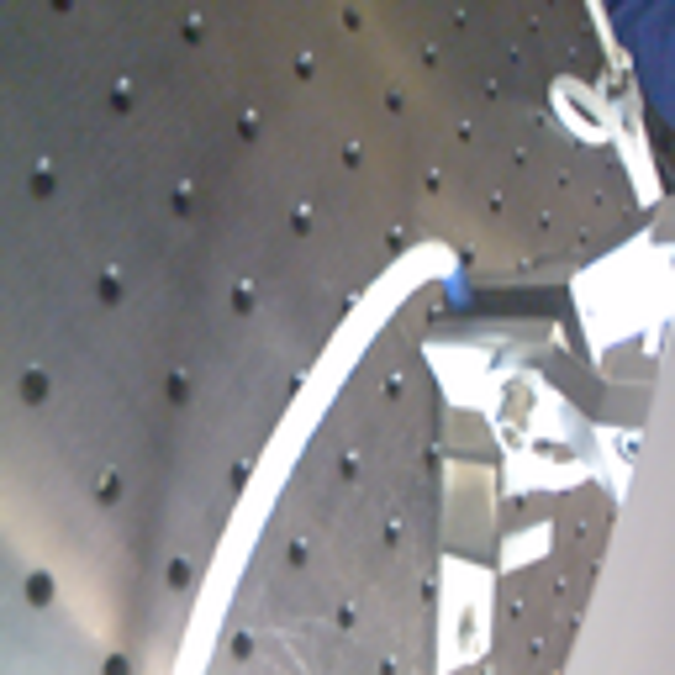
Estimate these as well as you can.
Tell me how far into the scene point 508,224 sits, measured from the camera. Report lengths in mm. 200 mm
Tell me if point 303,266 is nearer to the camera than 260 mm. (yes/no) yes
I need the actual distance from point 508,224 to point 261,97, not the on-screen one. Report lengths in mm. 104 mm
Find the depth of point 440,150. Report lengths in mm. 179 mm
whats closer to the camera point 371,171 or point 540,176 point 371,171
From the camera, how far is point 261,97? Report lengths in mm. 140 mm
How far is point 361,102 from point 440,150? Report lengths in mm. 34 mm
